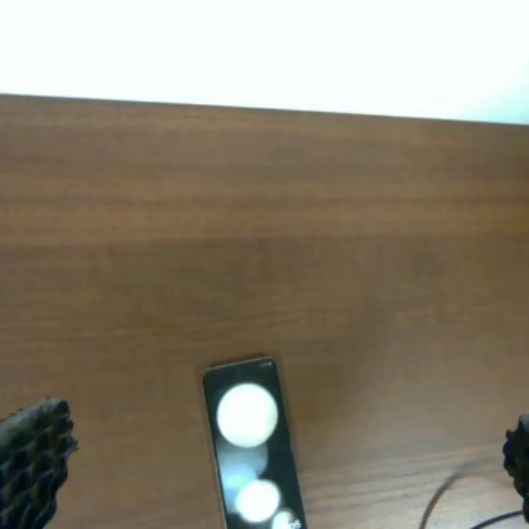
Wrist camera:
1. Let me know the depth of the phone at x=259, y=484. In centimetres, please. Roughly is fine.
42 cm.
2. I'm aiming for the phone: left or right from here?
Left.
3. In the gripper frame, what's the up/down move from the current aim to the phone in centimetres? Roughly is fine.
Down: 29 cm.
